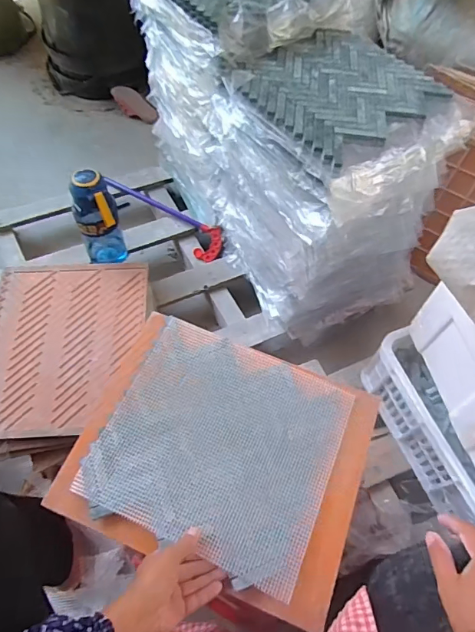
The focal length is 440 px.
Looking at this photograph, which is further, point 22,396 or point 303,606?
point 22,396

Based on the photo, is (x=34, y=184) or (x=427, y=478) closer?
(x=427, y=478)

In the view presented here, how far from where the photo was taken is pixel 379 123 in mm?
632

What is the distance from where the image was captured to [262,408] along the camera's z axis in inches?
23.36

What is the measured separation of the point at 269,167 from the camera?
26.57 inches

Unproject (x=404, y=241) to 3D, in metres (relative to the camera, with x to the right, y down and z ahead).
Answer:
(0.322, -0.144, 0.844)

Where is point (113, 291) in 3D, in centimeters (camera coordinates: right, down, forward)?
(-23.2, -4.5, 82.3)

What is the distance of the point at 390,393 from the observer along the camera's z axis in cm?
75.9

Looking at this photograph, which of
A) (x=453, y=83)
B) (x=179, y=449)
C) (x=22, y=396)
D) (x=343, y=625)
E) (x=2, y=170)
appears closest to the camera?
(x=343, y=625)

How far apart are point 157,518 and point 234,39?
674 millimetres

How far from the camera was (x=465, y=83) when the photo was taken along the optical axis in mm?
899

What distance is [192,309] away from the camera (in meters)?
1.030

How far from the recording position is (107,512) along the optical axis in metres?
0.507

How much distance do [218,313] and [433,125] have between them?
516 millimetres

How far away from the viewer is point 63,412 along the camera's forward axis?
0.697 meters

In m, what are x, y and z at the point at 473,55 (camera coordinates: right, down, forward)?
(0.508, -0.560, 0.944)

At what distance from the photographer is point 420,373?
29.17 inches

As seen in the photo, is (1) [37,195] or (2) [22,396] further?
(1) [37,195]

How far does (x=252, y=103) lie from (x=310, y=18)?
0.200 meters

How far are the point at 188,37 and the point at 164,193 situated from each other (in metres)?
0.415

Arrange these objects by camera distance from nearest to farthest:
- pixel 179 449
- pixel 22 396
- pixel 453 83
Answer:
pixel 179 449, pixel 22 396, pixel 453 83

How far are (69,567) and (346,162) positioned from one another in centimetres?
72.3

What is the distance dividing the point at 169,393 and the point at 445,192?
0.751 metres
